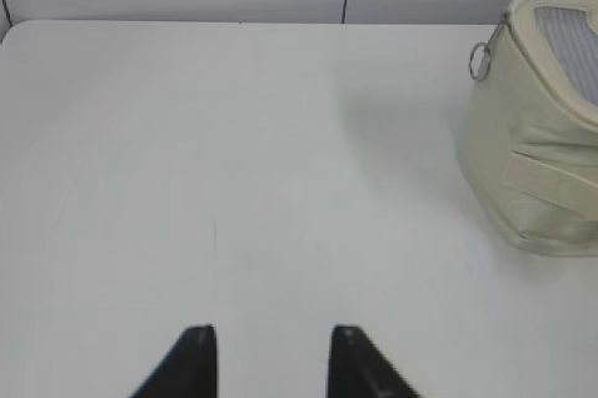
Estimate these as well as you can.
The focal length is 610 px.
Is the bag seen at (559, 145) sitting left or right of the fingertips?
=> Right.
Robot, how far forward along the gripper's axis is the bag seen at (559, 145) from your fingertips, in mm?
=> 285 mm.
